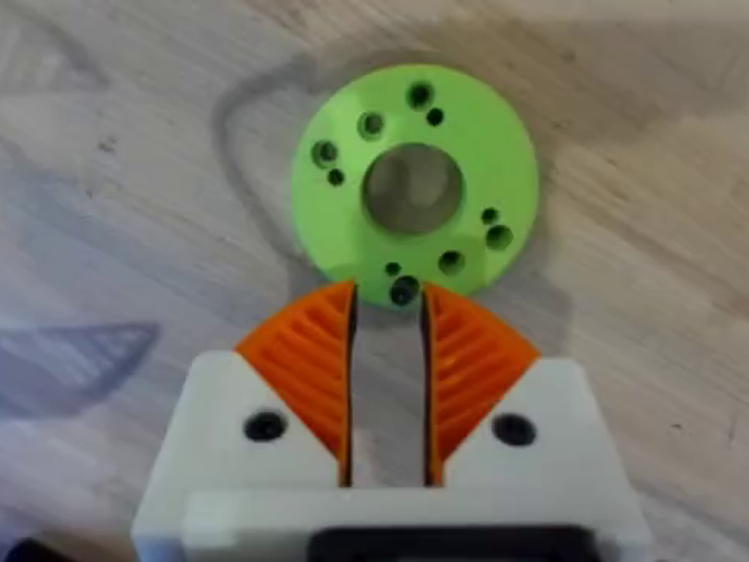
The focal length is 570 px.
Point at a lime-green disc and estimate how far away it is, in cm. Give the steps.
Pixel: (414, 114)
Opposite edges: (292, 184), (537, 184)
Span in pixels = 537 - 292 = 245 px
Physical span ≈ 8.8 cm
Distance from the camera = focal length × physical span / span in pixels = 570 × 8.8 / 245 = 20.5 cm
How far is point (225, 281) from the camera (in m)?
0.239
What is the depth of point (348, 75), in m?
0.212
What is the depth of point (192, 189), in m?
0.227
